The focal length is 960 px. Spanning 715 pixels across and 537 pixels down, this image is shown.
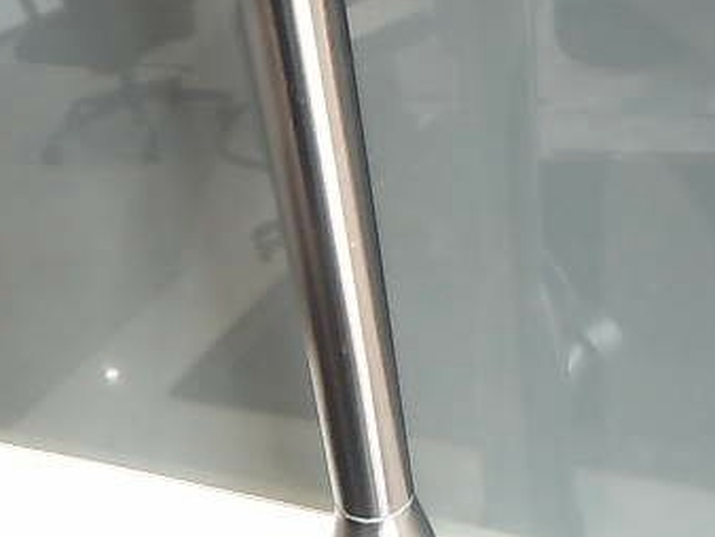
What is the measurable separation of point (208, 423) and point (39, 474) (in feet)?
0.365

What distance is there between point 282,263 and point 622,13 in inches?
5.66

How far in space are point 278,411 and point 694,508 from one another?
159 millimetres

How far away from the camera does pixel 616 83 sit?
0.269m

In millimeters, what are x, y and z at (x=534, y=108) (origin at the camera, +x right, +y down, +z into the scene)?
(51, -46, 281)

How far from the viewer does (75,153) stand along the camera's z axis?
0.353m

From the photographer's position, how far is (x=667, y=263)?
289mm

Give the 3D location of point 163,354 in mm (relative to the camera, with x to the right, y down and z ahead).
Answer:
(-78, 35, 388)

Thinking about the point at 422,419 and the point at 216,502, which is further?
the point at 216,502

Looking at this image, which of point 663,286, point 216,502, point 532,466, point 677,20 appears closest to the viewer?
point 677,20

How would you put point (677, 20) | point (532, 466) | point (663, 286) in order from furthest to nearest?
point (532, 466)
point (663, 286)
point (677, 20)

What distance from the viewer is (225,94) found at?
1.036 ft

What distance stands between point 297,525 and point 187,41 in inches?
8.12

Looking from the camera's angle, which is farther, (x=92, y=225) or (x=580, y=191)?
(x=92, y=225)

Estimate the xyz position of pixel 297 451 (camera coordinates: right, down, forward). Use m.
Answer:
(-0.025, 0.075, 0.388)

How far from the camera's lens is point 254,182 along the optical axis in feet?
1.081

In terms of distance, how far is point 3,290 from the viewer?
0.406 meters

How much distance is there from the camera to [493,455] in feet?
1.153

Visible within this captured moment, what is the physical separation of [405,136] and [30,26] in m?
0.136

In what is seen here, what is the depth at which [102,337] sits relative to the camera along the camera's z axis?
397 mm

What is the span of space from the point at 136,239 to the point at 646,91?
193 mm

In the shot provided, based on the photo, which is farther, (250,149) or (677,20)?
(250,149)

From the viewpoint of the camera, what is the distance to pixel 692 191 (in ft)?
0.903
